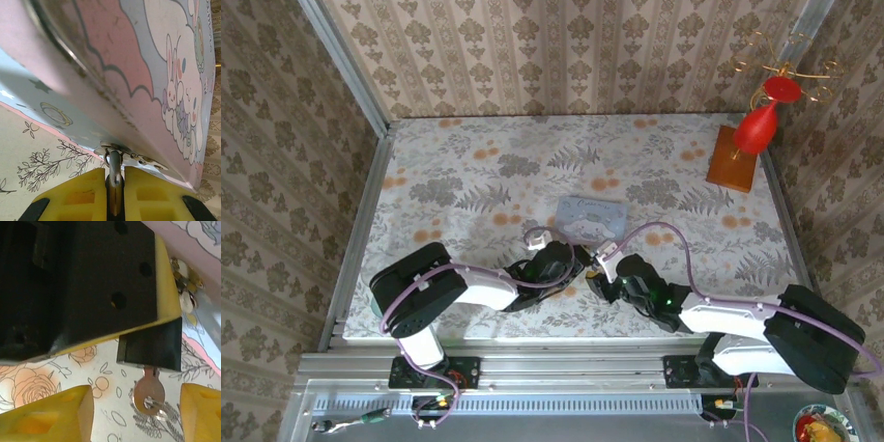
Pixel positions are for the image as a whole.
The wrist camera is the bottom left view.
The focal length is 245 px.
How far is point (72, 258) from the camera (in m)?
0.07
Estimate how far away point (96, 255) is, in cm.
7.7
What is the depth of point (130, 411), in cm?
14.5
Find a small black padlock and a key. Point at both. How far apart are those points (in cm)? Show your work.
Small black padlock: pixel (148, 343), depth ≈ 10.4 cm
Key: pixel (148, 396), depth ≈ 10.4 cm
Difference in the image plane ≈ 2.3 cm
Depth difference = 10.4 - 10.4 = 0.0 cm
Total distance = √(difference in the image plane² + depth difference²) = √(2.3² + 0.0²) = 2.3 cm
